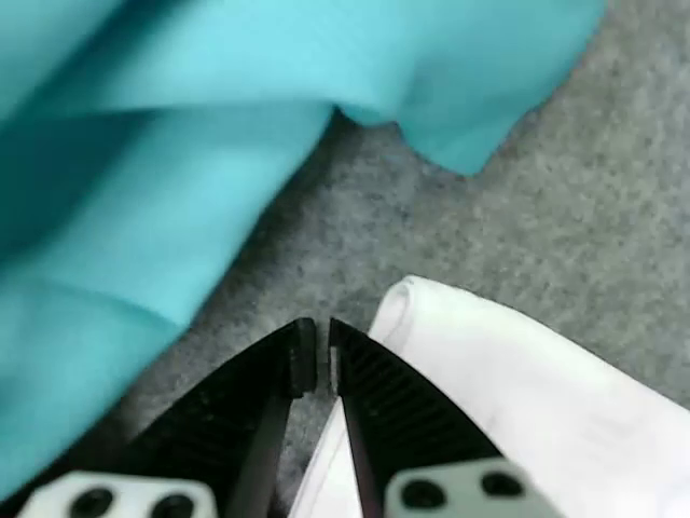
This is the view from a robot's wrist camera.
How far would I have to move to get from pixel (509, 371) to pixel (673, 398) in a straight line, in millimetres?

around 45 millimetres

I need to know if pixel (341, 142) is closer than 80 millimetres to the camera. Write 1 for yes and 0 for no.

0

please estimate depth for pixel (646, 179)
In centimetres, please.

around 11.4 centimetres

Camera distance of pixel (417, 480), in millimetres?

around 75 millimetres

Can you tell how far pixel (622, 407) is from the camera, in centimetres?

around 12.5 centimetres

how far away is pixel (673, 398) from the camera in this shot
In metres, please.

around 0.126 metres

